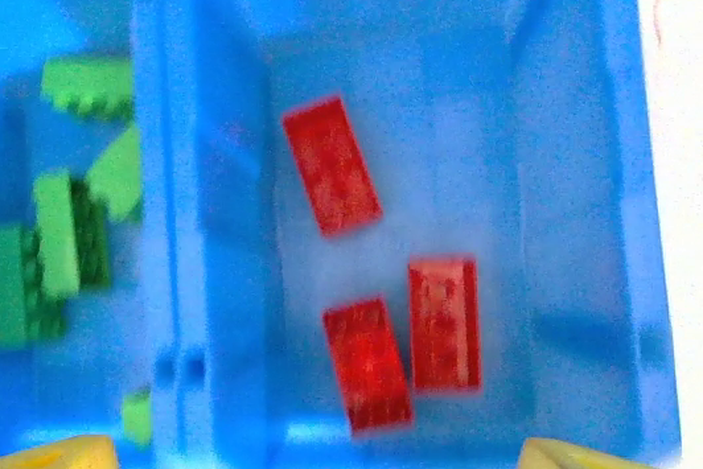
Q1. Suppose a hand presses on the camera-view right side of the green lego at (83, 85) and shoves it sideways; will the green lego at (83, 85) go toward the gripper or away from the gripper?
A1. Away from the gripper

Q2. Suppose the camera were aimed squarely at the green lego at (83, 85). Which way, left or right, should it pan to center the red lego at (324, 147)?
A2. Right

